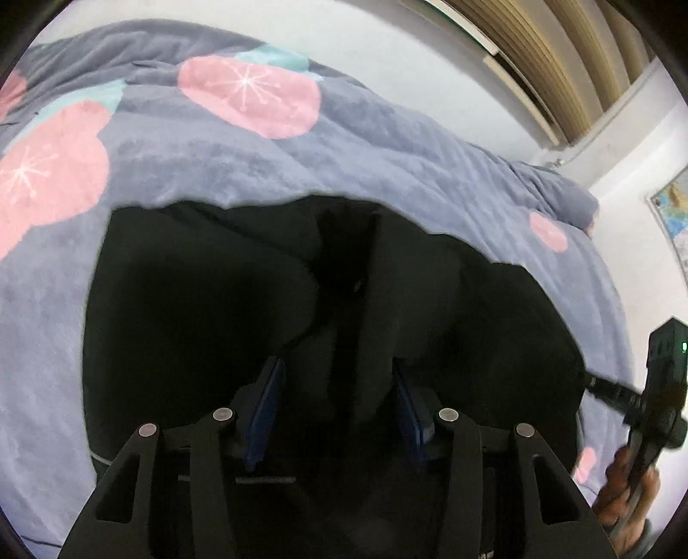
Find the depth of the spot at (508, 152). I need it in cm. 62.3 cm
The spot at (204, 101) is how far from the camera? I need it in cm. 24.0 cm
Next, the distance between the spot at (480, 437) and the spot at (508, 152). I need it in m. 0.879 m
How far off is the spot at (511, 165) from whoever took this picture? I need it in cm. 57.4 cm
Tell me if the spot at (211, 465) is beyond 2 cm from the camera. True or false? true
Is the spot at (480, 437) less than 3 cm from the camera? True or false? false
